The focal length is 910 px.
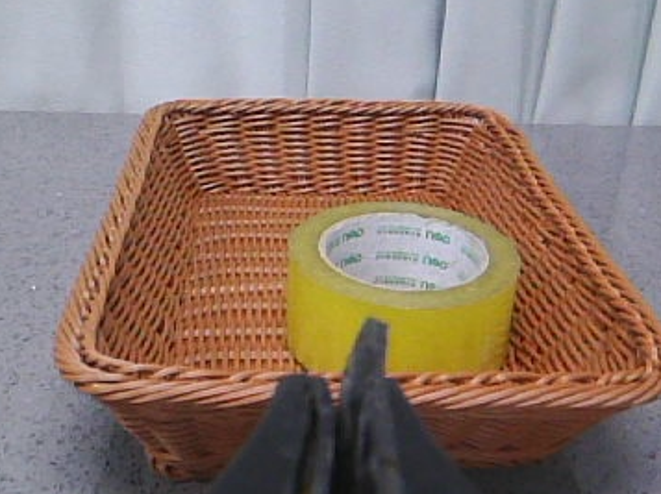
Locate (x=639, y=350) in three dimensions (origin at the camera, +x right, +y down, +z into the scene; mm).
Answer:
(124, 42, 364)

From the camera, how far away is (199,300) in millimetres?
487

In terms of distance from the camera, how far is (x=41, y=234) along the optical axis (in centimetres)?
57.4

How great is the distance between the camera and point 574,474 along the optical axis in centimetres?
39.0

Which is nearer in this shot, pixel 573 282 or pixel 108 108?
pixel 573 282

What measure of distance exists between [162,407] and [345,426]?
224 millimetres

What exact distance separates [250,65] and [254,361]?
1.341ft

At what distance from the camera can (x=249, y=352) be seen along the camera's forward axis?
44.2 centimetres

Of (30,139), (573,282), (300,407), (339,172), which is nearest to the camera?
(300,407)

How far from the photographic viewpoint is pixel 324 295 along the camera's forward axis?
15.55 inches

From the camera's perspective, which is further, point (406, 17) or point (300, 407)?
point (406, 17)

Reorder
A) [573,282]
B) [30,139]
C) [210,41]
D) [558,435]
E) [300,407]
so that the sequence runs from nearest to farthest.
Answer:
[300,407] < [558,435] < [573,282] < [30,139] < [210,41]

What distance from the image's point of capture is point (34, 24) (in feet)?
2.446

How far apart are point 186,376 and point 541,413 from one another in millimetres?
132

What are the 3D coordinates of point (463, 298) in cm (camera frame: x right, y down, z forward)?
(5.7, 2.2, 39.0)

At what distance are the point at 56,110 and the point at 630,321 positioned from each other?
0.560 m

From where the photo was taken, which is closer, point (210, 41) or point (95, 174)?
point (95, 174)

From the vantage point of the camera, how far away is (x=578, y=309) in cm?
42.4

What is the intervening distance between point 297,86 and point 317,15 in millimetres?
66

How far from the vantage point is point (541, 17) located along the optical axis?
0.783 m

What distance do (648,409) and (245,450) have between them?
1.239ft

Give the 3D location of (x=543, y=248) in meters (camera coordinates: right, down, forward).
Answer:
(0.112, 0.001, 0.475)

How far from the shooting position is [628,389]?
335mm
